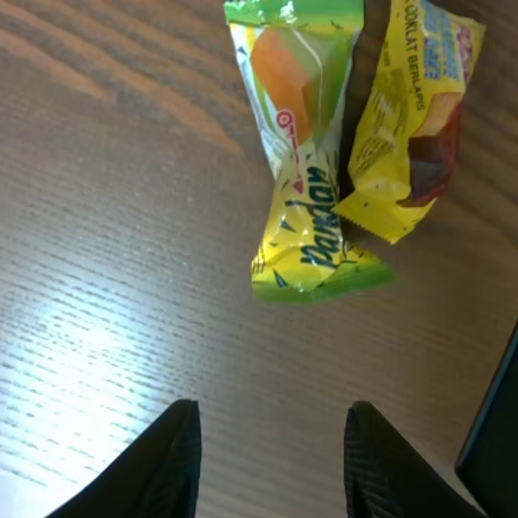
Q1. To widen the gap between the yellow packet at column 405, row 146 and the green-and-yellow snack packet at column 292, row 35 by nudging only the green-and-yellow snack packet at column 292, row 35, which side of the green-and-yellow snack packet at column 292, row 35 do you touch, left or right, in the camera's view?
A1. right

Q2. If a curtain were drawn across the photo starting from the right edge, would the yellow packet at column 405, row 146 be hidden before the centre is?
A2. yes

